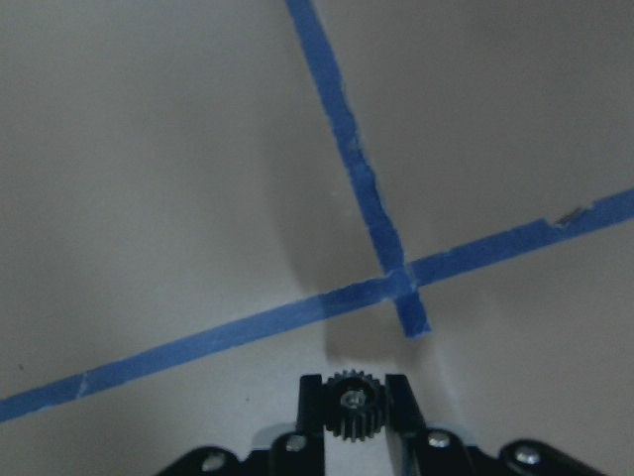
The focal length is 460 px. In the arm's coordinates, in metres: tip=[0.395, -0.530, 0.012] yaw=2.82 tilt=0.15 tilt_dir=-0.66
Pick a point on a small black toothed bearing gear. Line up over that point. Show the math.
Small black toothed bearing gear: pixel (355, 396)
Where the gripper would land: (352, 404)
Error right in the picture ≈ 0.001 m
Error up in the picture ≈ 0.006 m
Picture right, in the arm's axes = (cos(yaw), sin(yaw)) = (cos(2.82), sin(2.82)) = (-0.949, 0.316)
Picture up, in the arm's axes = (-sin(yaw), cos(yaw)) = (-0.316, -0.949)
Move = error right × picture right + error up × picture up = 0.001 × (-0.949, 0.316) + 0.006 × (-0.316, -0.949) = (-0.003, -0.005) m
New position = tip + move = (0.395, -0.530) + (-0.003, -0.005) = (0.392, -0.535) m
Distance to move = √((-0.003)² + (-0.005)²) = 0.006 m
Already lined up (within 0.02 m)? 0.006 < 0.02, so yes
